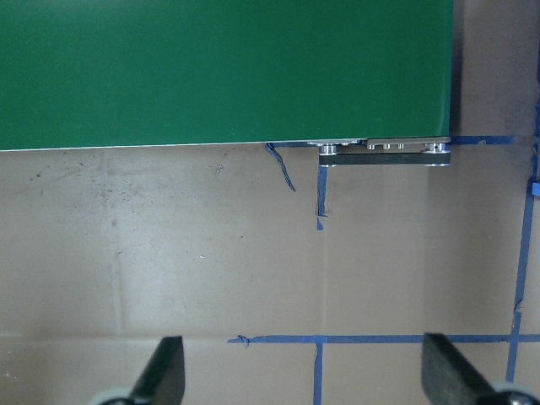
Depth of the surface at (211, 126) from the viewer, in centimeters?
37.3
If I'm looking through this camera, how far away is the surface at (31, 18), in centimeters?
36.4
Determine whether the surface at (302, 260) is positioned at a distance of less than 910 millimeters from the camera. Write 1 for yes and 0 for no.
1
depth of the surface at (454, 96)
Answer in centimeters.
43.2
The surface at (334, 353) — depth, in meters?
0.485
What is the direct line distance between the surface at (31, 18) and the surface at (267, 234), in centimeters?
32.0
